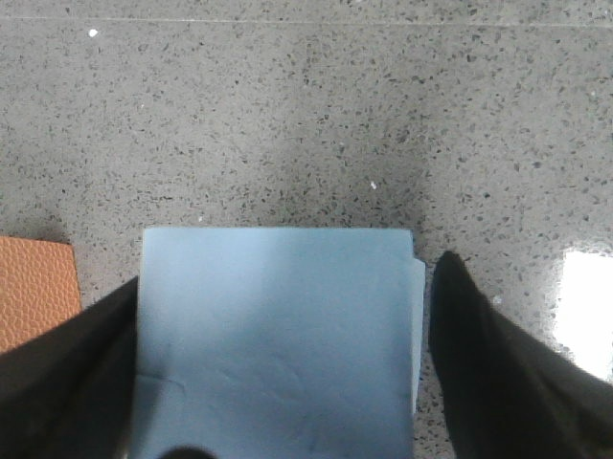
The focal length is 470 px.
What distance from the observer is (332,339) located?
9.3 centimetres

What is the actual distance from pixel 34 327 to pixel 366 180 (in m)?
0.17

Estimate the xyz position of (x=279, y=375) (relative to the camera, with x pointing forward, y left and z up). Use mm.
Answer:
(92, 5, -33)

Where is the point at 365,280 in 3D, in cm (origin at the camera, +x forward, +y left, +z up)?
(9.5, -1.2, -1.5)

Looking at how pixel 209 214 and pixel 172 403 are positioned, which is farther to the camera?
pixel 209 214

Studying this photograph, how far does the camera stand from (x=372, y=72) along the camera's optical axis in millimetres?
227

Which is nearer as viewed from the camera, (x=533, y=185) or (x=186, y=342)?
(x=186, y=342)

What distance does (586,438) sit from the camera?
0.207 ft

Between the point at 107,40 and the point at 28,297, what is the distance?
15.7 centimetres

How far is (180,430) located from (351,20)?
0.671 feet

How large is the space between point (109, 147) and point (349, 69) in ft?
0.47

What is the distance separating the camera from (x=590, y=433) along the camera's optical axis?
0.208 feet

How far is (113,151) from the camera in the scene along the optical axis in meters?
0.27

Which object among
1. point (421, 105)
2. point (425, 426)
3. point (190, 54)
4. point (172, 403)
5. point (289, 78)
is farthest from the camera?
point (190, 54)

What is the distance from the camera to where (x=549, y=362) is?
0.08 m

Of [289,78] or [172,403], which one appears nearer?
[172,403]

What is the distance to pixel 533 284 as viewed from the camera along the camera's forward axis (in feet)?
0.62

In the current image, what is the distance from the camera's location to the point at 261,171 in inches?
9.36

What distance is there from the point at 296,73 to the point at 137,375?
0.594 feet

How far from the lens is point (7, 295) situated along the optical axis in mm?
220

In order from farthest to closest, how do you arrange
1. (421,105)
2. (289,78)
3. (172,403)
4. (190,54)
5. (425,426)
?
(190,54) > (289,78) > (421,105) > (425,426) > (172,403)

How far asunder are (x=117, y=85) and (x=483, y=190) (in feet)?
0.70

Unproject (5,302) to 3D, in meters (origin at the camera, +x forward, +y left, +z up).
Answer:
(0.218, 0.139, -0.044)
